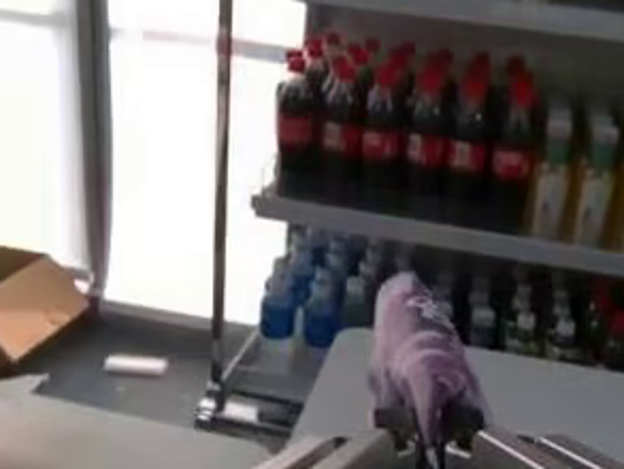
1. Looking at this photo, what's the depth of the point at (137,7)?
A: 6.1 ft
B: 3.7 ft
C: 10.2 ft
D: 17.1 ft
A: 6.1 ft
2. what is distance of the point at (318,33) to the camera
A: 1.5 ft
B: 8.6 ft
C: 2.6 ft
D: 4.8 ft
D: 4.8 ft
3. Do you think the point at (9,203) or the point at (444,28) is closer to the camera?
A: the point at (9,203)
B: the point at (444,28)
B: the point at (444,28)
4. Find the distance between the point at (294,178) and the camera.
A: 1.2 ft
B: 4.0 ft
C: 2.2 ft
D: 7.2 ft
B: 4.0 ft
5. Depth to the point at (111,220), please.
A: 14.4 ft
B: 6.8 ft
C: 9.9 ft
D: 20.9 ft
B: 6.8 ft
